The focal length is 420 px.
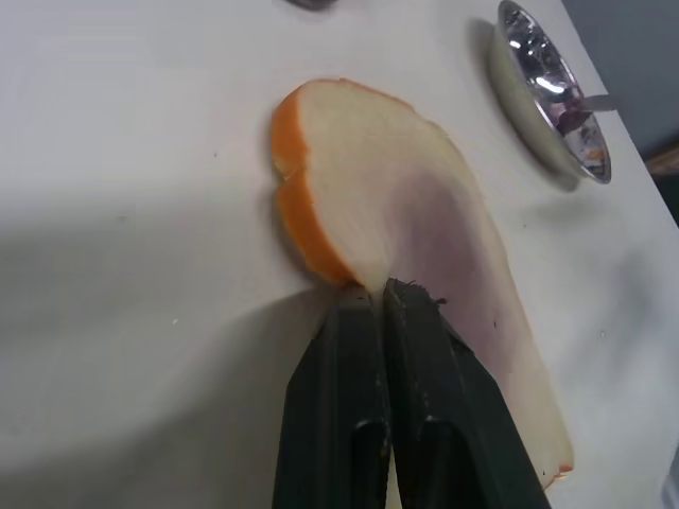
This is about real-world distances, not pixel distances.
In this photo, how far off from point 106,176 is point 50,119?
0.015 meters

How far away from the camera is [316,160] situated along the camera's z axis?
0.104 m

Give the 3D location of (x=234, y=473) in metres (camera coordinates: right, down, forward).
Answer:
(-0.020, 0.042, 0.082)

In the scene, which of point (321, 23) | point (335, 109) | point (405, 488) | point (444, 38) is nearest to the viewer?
point (405, 488)

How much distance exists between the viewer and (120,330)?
0.078 metres

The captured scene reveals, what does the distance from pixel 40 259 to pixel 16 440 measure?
30 millimetres

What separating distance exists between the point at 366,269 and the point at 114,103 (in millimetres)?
69

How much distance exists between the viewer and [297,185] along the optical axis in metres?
0.100

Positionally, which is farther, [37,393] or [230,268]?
[230,268]

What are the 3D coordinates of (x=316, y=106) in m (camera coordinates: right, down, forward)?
(-0.006, -0.041, 0.112)

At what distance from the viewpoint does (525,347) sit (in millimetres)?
142

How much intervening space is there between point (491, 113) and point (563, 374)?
15.4cm

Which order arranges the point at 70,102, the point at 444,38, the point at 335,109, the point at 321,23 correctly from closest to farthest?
the point at 70,102 → the point at 335,109 → the point at 321,23 → the point at 444,38

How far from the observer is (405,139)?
5.22 inches

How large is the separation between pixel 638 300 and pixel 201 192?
0.342 m

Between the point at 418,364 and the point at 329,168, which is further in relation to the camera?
the point at 329,168

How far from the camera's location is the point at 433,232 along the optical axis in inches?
4.95

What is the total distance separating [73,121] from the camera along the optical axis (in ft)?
0.284

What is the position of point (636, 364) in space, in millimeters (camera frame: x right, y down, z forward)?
(188, 67, 263)

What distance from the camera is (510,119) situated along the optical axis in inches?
10.36

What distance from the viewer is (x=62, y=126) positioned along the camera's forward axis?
0.085 metres

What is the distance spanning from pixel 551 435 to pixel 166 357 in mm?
124

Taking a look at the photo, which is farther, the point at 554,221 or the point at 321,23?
the point at 554,221
